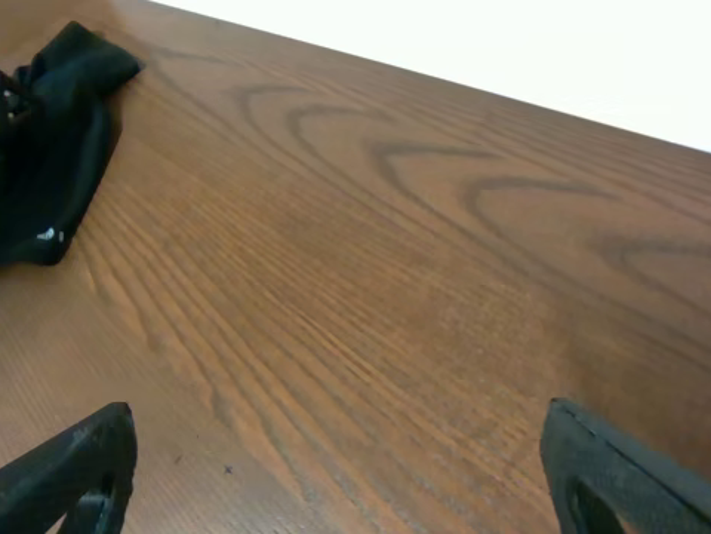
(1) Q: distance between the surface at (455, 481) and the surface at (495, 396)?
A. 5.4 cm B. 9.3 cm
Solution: A.
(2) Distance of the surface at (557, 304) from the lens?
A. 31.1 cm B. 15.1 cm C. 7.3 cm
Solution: A.
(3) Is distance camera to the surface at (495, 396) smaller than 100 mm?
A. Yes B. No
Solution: B.
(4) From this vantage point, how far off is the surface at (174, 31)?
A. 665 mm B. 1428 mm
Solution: A.
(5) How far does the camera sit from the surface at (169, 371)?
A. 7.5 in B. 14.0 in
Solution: B.
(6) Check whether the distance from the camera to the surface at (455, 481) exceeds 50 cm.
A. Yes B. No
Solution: B.
